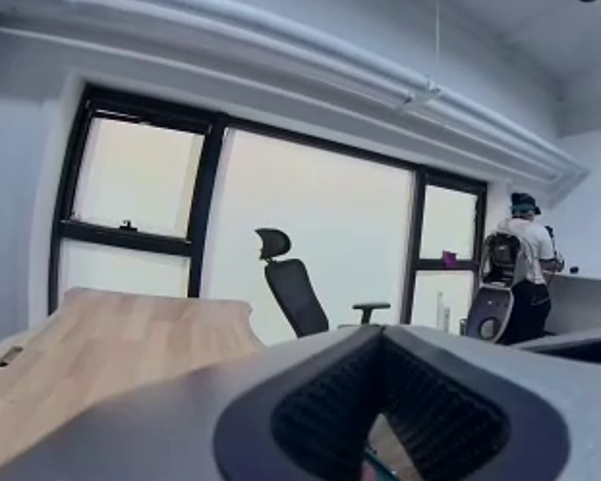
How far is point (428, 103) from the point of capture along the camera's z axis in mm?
1575

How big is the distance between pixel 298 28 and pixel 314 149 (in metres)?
1.066

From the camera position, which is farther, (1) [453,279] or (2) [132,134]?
(1) [453,279]

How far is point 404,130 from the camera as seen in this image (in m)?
2.010

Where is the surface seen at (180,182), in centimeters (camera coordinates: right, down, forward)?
(-82.7, -37.2, 198.4)

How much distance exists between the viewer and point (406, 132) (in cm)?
202.9

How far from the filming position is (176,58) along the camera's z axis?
1.550 meters

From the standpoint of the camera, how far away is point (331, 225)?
2.311 m

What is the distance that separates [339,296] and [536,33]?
10.879 feet

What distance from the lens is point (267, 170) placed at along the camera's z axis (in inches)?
83.89

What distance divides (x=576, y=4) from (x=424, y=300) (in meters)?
3.263

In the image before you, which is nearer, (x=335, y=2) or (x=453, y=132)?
(x=335, y=2)

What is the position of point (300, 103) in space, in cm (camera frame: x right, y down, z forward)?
(-3.0, -90.7, 182.2)

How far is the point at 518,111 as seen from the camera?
2292mm

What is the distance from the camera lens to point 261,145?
210.1cm

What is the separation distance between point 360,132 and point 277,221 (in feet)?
2.939

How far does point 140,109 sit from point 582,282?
4.300 meters

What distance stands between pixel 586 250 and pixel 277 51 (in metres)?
3.559

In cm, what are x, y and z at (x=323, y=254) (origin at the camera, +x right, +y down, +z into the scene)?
(17.8, 10.8, 231.7)

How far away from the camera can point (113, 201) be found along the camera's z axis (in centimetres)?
188.3
